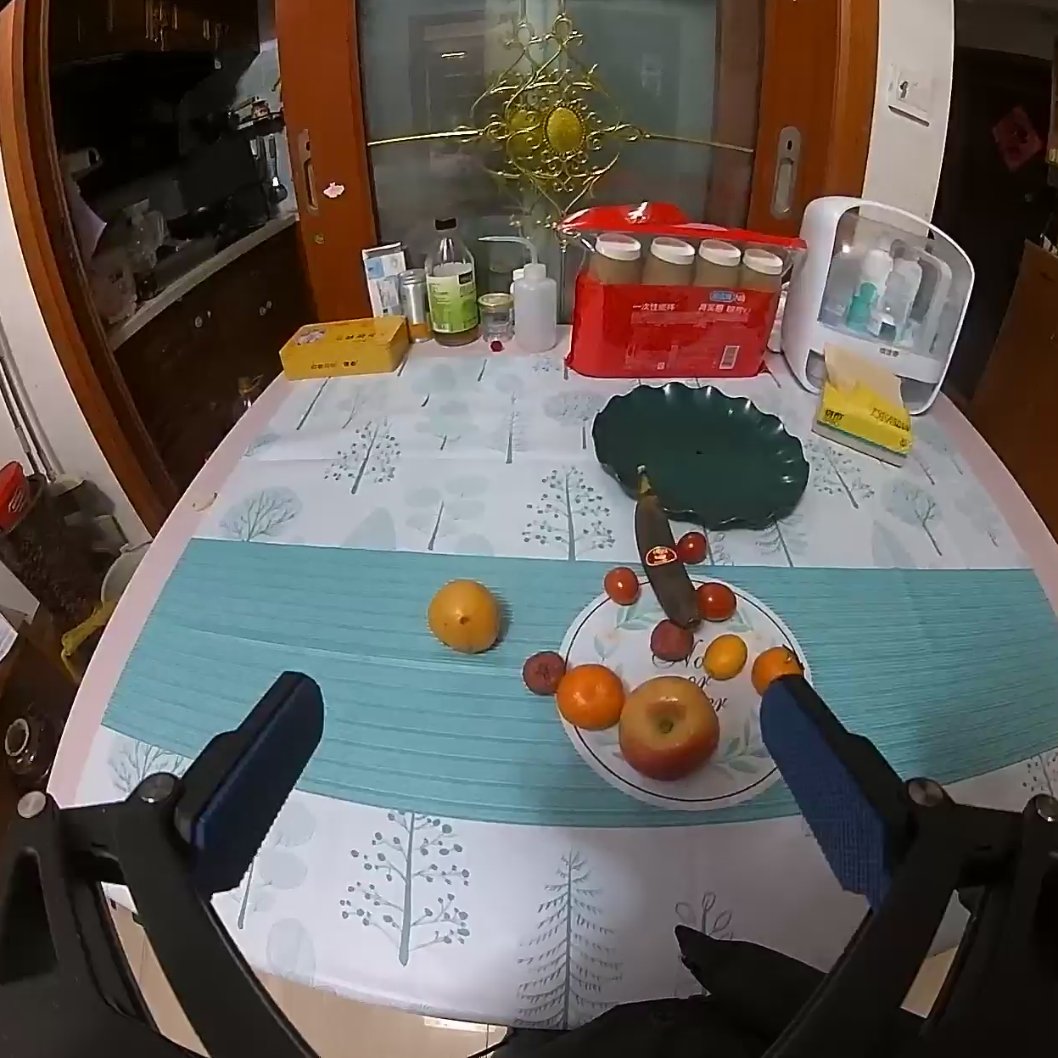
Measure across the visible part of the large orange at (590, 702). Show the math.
True size ≈ 4.4 cm
Edge pixels: (590, 663), (590, 729)
Size in pixels = 729 − 663 = 66 px
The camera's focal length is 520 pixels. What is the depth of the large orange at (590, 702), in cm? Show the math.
Distance = focal length × true size ÷ size in pixels = 520 × 4.4 ÷ 66 = 34.7 cm
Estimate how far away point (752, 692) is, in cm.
35.9
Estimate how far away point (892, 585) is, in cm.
42.3
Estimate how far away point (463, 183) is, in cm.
67.5
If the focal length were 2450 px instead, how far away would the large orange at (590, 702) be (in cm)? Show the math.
Distance = focal length × true size ÷ size in pixels = 2450 × 4.4 ÷ 66 = 163.3 cm
